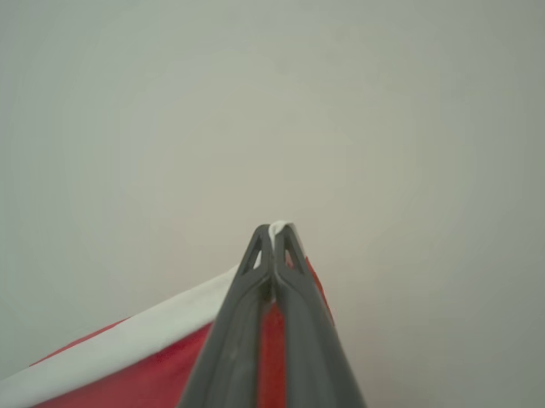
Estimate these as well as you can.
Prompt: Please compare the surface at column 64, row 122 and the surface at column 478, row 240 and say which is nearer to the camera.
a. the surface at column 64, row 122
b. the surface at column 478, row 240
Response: b

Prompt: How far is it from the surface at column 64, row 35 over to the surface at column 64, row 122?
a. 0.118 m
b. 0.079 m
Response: a

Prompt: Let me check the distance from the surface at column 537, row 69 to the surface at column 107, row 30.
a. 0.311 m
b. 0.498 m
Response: b

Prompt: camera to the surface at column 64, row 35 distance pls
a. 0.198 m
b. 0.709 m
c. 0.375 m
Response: c

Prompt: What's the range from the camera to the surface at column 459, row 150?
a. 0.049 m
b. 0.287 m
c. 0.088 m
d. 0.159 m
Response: b

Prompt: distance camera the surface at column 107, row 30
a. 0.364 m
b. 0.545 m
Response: a

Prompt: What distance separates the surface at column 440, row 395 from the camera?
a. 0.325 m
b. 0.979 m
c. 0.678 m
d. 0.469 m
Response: a

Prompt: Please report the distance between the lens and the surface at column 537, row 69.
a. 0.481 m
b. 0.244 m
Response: b

